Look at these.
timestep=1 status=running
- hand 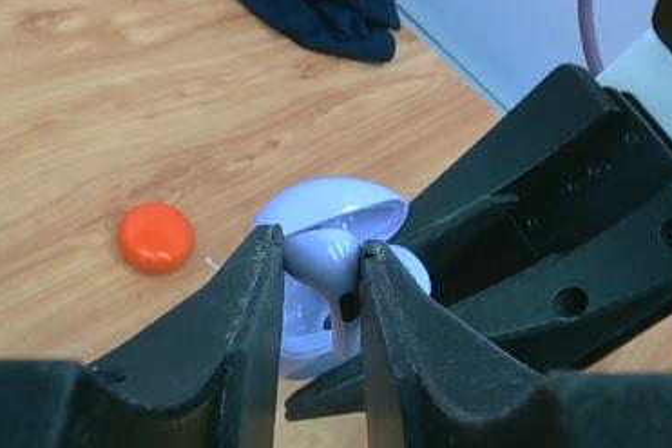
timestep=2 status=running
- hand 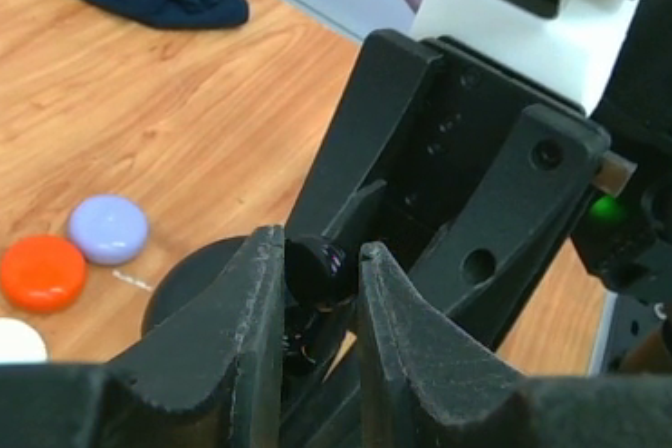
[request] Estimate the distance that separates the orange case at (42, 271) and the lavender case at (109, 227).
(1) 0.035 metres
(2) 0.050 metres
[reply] 2
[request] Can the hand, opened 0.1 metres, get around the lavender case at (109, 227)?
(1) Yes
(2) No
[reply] 1
